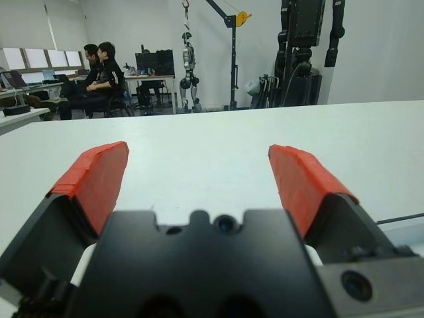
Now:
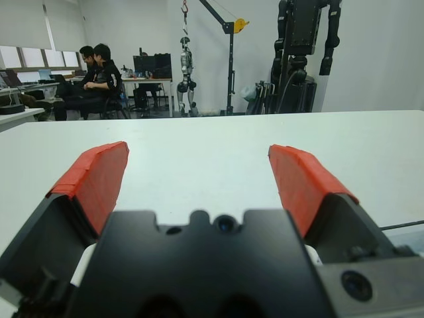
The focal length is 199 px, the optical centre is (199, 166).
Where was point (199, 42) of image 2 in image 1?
[201, 37]
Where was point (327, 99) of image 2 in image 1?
[333, 91]
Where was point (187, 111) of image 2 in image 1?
[190, 107]
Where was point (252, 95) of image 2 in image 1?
[256, 90]
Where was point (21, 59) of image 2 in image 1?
[25, 60]
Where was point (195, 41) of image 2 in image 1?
[197, 36]
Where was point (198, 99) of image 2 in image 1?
[201, 94]
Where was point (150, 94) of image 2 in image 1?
[153, 91]
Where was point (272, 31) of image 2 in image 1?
[275, 23]
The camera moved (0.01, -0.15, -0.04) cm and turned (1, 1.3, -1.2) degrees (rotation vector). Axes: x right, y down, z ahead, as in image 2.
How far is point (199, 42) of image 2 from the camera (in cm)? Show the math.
Match in image 1: (201, 37)
Lens distortion: small
Corrected for the turn = (201, 37) rotated by (-1, -1.3, 1.2) degrees = (199, 42)
Disparity in x = 199 − 199 = 0 px, too small to triangulate
Depth by eye ≈ 251.8 cm
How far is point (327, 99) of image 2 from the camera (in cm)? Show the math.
Match in image 1: (333, 91)
Lens distortion: small
Corrected for the turn = (333, 91) rotated by (-1, -1.3, 1.2) degrees = (327, 99)
Disparity in x = 327 − 327 = 0 px, too small to triangulate
Depth by eye ≈ 243.1 cm
